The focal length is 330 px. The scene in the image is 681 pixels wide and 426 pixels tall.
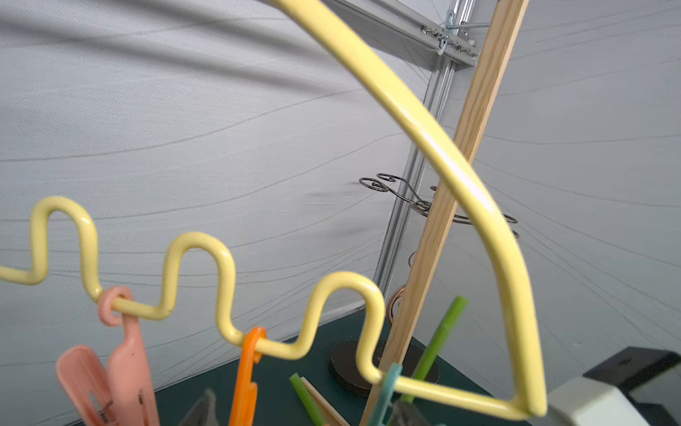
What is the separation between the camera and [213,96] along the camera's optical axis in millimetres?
409

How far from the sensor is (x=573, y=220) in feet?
2.00

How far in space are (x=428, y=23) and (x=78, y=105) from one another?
0.50m

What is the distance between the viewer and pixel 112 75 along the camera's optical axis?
326mm

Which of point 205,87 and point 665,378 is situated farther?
point 205,87

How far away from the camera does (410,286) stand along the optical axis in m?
0.39

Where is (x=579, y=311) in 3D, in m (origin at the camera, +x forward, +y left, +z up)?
(0.604, -0.402, -0.159)

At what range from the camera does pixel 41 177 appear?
0.31 meters

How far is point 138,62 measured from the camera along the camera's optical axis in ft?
1.11

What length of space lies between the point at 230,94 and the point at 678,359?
1.445 feet

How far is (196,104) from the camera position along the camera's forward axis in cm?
39.7

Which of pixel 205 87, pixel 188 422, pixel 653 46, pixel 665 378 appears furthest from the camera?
pixel 653 46

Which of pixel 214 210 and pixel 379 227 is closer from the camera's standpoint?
pixel 214 210

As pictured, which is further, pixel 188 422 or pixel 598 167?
pixel 598 167

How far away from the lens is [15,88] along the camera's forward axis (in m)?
0.28

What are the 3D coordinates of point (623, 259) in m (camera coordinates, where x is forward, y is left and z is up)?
(0.566, -0.438, -0.069)

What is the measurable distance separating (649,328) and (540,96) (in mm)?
385

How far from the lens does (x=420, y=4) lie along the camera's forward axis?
62.5 centimetres

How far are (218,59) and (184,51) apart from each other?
0.136ft

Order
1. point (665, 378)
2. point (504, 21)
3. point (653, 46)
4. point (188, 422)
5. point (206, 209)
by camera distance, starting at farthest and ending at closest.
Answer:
point (653, 46) > point (206, 209) > point (504, 21) > point (665, 378) > point (188, 422)

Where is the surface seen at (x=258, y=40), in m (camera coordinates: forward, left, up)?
(0.427, 0.107, 0.206)

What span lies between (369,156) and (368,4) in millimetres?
266

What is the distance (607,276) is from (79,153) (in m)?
0.76
